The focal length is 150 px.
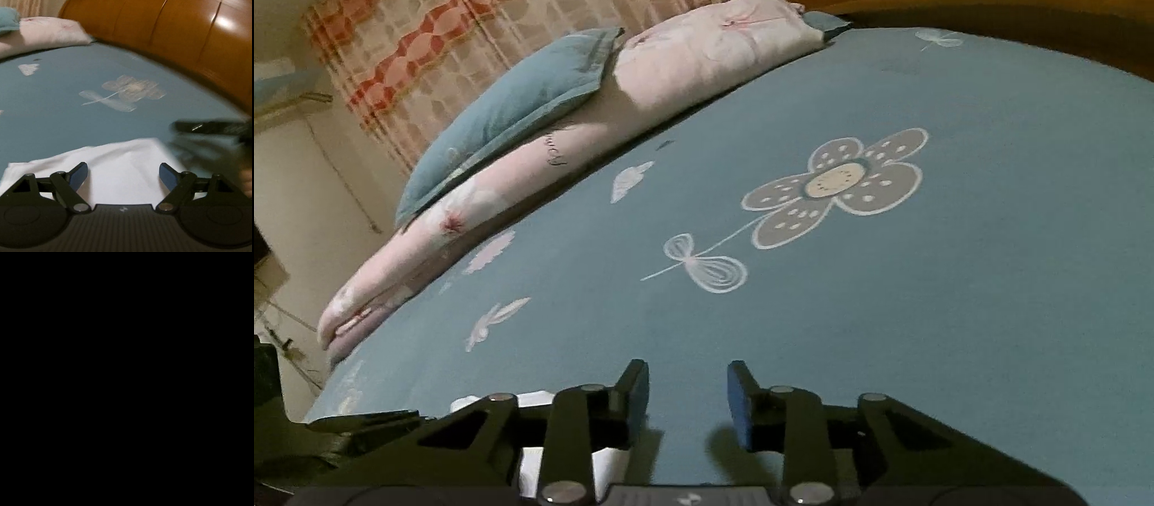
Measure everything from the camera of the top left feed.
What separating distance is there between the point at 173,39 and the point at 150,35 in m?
0.122

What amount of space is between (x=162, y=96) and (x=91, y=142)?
245mm

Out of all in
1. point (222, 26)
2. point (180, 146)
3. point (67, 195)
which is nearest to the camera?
point (67, 195)

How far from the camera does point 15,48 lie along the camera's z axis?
1.442 ft

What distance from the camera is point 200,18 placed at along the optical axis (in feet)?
1.428

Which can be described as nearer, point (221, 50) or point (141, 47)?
point (221, 50)

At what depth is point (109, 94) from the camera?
329 millimetres

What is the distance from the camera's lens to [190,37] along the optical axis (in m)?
0.496

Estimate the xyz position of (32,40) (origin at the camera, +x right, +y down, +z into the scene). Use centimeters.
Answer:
(-43.6, -41.1, 48.7)

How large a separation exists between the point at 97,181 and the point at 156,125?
0.558 feet

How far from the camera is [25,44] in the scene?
0.472 meters

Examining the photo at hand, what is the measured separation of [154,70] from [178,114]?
0.310 m

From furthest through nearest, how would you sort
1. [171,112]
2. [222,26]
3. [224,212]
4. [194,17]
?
1. [194,17]
2. [222,26]
3. [171,112]
4. [224,212]

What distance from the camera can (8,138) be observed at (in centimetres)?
17.5

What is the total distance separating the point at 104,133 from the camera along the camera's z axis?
229mm

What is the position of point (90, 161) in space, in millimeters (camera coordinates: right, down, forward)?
(-40, 40, 158)

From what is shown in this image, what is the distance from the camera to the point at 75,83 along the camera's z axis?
0.342 m

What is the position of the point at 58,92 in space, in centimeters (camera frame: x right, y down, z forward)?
(-15.1, -7.7, 29.8)

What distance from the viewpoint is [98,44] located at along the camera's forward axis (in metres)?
0.813

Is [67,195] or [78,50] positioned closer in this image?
[67,195]

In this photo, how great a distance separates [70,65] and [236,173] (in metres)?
0.550

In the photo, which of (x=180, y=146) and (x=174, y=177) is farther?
(x=180, y=146)

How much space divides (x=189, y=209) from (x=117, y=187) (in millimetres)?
94
